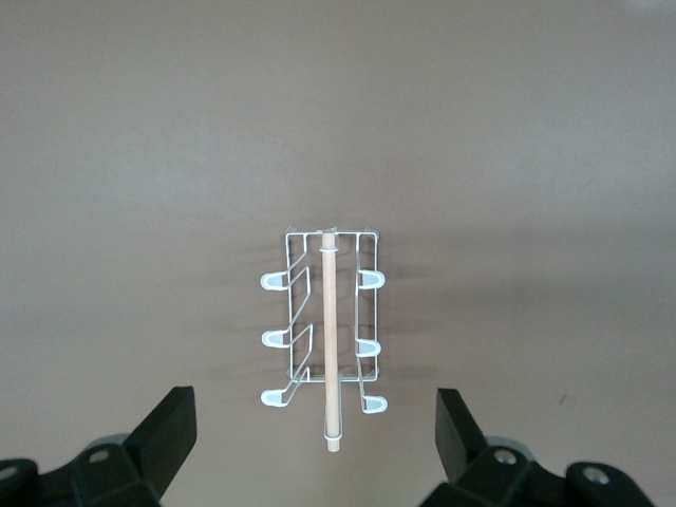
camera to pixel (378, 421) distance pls Somewhere near 64.9cm.
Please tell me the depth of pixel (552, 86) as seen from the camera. Looks like 57.7cm.
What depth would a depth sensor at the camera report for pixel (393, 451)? The depth is 65.7cm.
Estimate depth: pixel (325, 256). Its depth is about 42.9cm.
